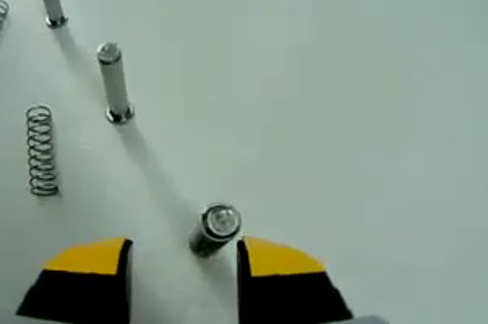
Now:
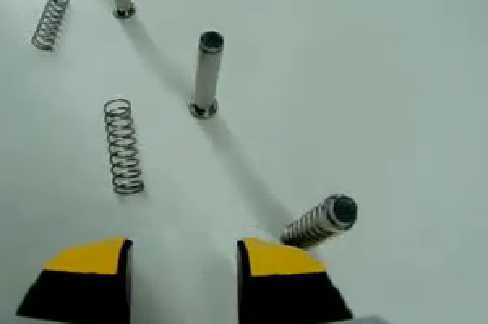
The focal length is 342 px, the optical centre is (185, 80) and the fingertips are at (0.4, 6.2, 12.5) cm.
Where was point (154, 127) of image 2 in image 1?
[74, 132]
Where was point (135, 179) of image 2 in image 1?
[50, 182]
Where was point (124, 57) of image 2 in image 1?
[53, 65]
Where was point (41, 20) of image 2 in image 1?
out of view
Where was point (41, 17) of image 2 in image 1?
out of view
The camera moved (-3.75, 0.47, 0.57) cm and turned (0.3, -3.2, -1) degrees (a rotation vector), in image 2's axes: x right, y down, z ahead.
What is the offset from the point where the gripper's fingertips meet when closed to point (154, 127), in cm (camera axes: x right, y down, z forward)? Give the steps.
In image 1: (74, 132)
Lens distortion: too large to triangulate
Depth by eye ≈ 19.0 cm
Right of the camera = (x - centre x) × depth / focal length = (154 - 185) × 19.0 / 342 = -1.7 cm
Down from the camera = (y - centre y) × depth / focal length = (127 - 80) × 19.0 / 342 = 2.6 cm
Offset = (right, down, depth) - fingertips = (-1.7, 2.6, 19.0) - (0.4, 6.2, 12.5) = (-2.1, -3.6, 6.5) cm
Would the fingertips close on that exact spot? no
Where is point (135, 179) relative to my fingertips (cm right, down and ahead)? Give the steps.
In image 1: (50, 182)
Lens distortion: too large to triangulate
Depth by eye ≈ 17.1 cm
Right of the camera ≈ -2.6 cm
Down from the camera ≈ 5.2 cm
Offset = (right, down, depth) - fingertips = (-2.6, 5.2, 17.1) - (0.4, 6.2, 12.5) = (-3.0, -1.0, 4.6) cm
Would the fingertips close on that exact spot? no
